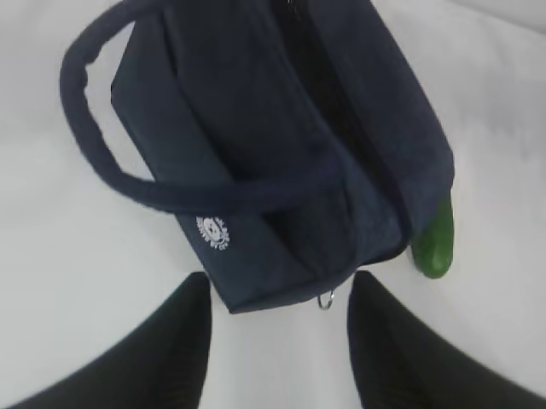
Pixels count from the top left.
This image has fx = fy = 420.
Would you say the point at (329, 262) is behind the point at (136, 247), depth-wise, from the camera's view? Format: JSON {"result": false}
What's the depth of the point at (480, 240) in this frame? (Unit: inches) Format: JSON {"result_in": 19.8}
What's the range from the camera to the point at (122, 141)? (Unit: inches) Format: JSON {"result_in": 14.3}
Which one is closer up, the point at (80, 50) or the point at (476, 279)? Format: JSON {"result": "point at (80, 50)"}
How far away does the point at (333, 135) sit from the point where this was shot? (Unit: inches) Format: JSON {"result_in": 8.6}
